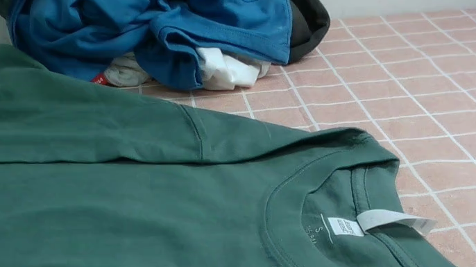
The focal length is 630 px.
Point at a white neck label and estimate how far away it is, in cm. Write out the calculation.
Position in the image: (379, 218)
Edges: (356, 219), (435, 224)
Size in the image = √((435 − 356)² + (224 − 219)²) = 79 px
Physical size ≈ 4.7 cm
Distance = focal length × physical size ÷ size in the image = 630 × 4.7 ÷ 79 = 37.5 cm
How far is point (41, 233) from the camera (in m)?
0.396
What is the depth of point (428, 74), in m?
0.599
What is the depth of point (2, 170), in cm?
46.1
